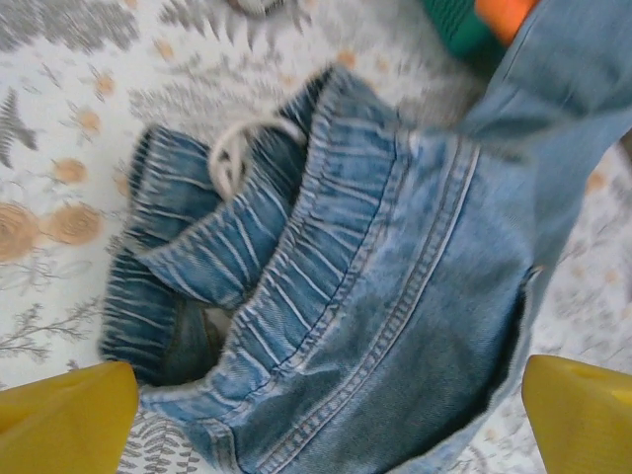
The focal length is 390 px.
| camera-to-trousers located at (395, 277) distance | 20.9 cm |
| farther from lens, pixel (314, 250) or the flowered counter located at (59, 119) | the flowered counter located at (59, 119) |
| camera-to-pixel (104, 163) distance | 27.2 cm |
| pixel (98, 57) vs pixel (332, 162) depth delta | 10.0 cm |
| pixel (332, 162) distance from the trousers located at (395, 277) | 7.1 cm |
| pixel (556, 179) depth (from camera) | 33.5 cm |
